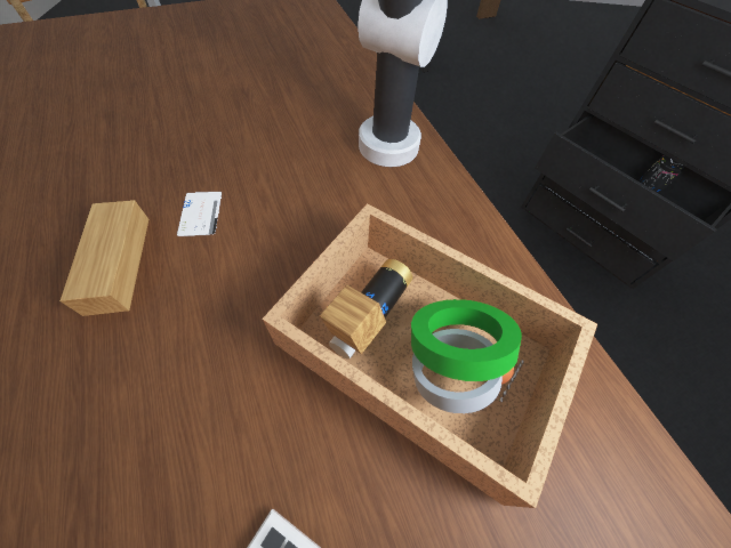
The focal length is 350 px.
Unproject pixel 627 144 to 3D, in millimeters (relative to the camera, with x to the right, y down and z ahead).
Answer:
(909, -450, 1223)

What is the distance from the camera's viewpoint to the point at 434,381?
1.361ft

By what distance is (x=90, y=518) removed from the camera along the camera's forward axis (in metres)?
0.337

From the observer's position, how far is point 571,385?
0.346 metres

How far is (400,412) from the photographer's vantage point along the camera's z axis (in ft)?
1.073

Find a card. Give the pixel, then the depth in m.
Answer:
[200,214], 0.537 m

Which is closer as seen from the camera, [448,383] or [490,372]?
[490,372]

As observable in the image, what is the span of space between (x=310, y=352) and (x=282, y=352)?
8.9 centimetres

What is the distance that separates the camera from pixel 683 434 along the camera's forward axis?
1.134 m

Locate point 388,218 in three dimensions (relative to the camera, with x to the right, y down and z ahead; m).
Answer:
(0.030, -0.071, 0.450)

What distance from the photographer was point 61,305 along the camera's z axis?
45.1 cm

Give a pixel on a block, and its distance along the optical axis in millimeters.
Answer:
[106,259], 440 millimeters

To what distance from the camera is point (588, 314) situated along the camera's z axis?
4.426 feet

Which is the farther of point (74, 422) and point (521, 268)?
point (521, 268)

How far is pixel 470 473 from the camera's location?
0.335 metres

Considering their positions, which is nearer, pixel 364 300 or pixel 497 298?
pixel 364 300

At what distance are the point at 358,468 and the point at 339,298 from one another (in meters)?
0.178

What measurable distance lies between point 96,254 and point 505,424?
0.533 meters

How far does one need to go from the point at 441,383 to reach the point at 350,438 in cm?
12.2
